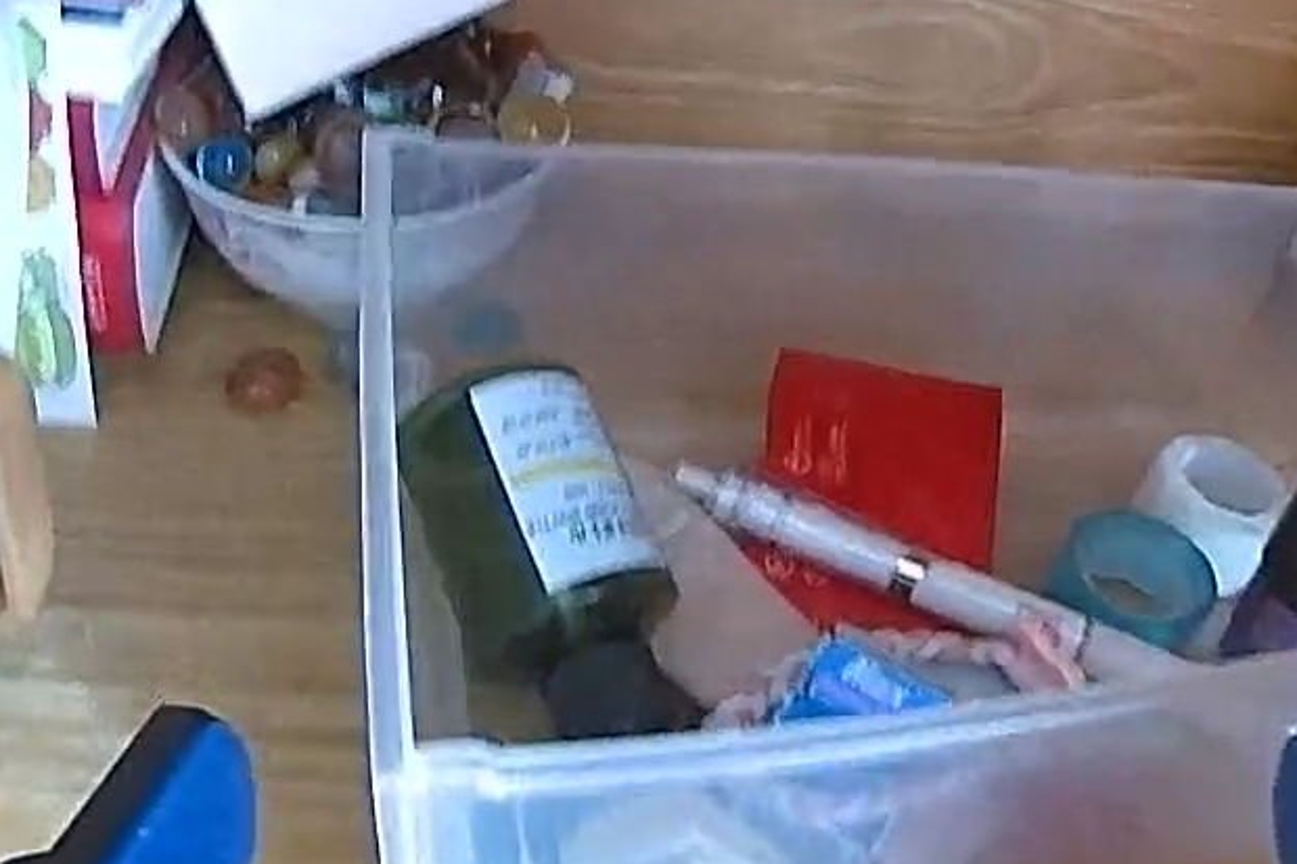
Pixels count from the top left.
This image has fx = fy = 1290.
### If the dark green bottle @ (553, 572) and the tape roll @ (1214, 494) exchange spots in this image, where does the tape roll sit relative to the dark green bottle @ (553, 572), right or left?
left

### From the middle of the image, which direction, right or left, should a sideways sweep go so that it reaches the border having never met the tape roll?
left

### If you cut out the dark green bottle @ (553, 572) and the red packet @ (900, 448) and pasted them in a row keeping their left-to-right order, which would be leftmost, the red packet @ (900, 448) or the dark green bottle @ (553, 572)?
the dark green bottle

